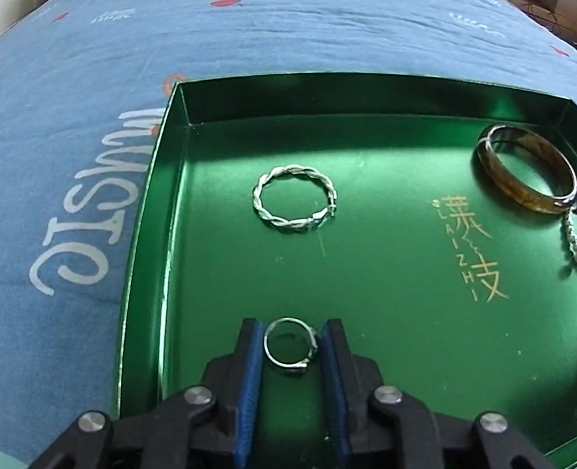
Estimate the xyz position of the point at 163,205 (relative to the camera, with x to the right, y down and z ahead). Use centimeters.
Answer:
(-5.7, -1.3, 15.3)

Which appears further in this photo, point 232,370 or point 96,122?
point 96,122

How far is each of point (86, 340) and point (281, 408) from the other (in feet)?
0.285

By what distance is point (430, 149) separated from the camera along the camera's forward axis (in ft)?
0.652

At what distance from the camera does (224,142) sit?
0.200 metres

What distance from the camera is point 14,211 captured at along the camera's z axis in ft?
0.572

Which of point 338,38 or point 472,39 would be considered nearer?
point 338,38

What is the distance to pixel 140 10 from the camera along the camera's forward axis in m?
0.424

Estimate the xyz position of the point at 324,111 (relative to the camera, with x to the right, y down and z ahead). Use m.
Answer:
(0.023, -0.077, 0.211)

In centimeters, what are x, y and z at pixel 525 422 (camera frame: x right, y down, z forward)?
(9.6, 7.7, 10.5)

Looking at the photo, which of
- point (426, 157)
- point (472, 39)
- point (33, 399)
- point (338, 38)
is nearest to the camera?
point (33, 399)

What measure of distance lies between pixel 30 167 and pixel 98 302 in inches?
5.51

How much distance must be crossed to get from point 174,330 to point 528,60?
51.4 cm

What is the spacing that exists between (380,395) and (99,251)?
143 millimetres

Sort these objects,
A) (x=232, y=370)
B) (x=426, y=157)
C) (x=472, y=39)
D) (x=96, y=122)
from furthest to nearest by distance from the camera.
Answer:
(x=472, y=39) → (x=96, y=122) → (x=426, y=157) → (x=232, y=370)

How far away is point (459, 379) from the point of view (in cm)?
11.9

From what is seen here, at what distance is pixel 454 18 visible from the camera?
438 mm

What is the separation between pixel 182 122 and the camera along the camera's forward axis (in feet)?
0.639

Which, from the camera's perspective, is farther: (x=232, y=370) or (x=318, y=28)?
(x=318, y=28)

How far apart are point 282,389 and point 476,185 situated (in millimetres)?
153

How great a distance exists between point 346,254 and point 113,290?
10.6cm

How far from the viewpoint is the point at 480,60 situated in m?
0.322

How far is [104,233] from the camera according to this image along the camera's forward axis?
16.2cm
